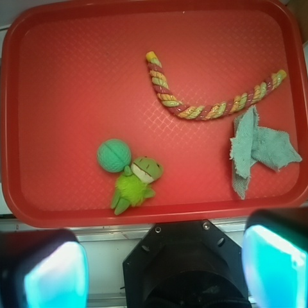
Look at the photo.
From the image, the width of the green ball at [113, 155] is estimated at 0.038 m.
The camera is separated from the green ball at [113, 155] by 0.237 m.
From the lens, the red tray at [68, 77] is about 0.269 m away.
